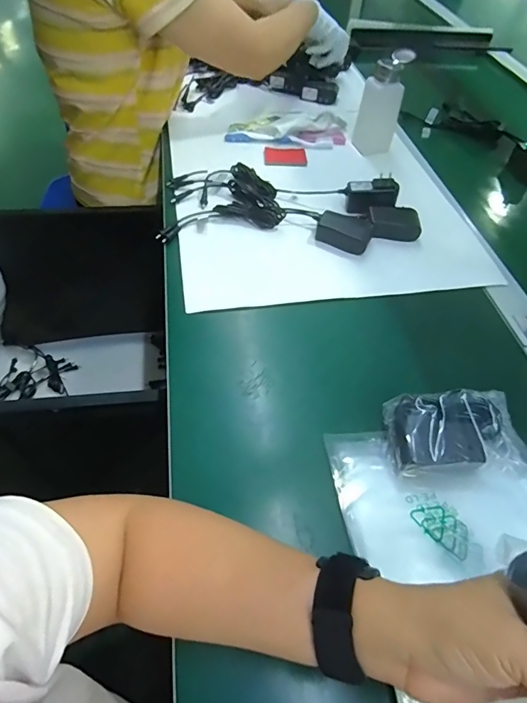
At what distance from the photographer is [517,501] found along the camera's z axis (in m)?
0.364

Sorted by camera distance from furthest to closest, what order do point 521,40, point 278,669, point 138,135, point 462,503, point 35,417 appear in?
point 521,40
point 138,135
point 35,417
point 462,503
point 278,669

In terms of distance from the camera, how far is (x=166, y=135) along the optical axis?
75.3cm

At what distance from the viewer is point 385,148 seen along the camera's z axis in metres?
0.753

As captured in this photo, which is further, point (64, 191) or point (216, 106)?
point (64, 191)

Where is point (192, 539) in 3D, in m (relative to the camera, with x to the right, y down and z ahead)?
(-0.047, 0.123, 0.277)

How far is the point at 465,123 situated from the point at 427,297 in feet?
1.721

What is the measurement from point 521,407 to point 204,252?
1.417 ft

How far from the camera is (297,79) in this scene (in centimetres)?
89.5

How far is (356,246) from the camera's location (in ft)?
1.841

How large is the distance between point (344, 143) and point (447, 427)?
1.904ft

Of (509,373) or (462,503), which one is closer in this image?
(462,503)

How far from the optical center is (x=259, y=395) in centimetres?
48.5

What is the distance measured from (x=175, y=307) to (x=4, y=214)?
18.55 inches

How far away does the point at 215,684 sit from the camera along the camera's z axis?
0.970 feet

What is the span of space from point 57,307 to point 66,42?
0.513 meters

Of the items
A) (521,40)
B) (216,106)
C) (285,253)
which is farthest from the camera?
(521,40)

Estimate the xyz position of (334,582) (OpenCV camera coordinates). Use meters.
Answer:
(0.041, 0.134, 0.245)

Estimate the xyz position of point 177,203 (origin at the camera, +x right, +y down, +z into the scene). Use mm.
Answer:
(-127, -218, 623)

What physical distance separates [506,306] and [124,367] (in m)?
0.743

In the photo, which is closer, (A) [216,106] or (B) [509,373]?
(B) [509,373]

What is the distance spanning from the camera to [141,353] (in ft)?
3.124

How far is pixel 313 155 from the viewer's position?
0.730m
